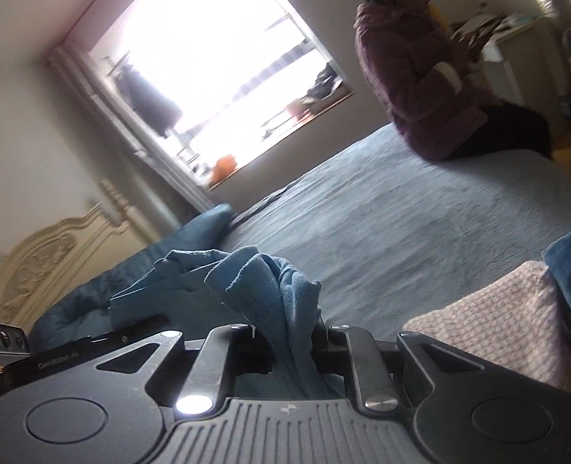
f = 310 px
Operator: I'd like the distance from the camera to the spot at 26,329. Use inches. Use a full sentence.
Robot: The spot at 26,329 appears at a camera distance of 45.3 in.
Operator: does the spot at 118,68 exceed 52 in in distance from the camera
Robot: Yes.
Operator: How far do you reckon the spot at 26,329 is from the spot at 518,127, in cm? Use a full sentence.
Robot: As the crow flies, the spot at 26,329 to the spot at 518,127 is 221.4 cm.
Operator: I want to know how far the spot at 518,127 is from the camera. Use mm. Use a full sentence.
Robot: Seen from the camera, the spot at 518,127 lies at a depth of 748 mm.
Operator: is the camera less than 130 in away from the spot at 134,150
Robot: Yes.
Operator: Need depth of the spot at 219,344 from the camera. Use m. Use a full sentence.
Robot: The spot at 219,344 lies at roughly 0.082 m from the camera.
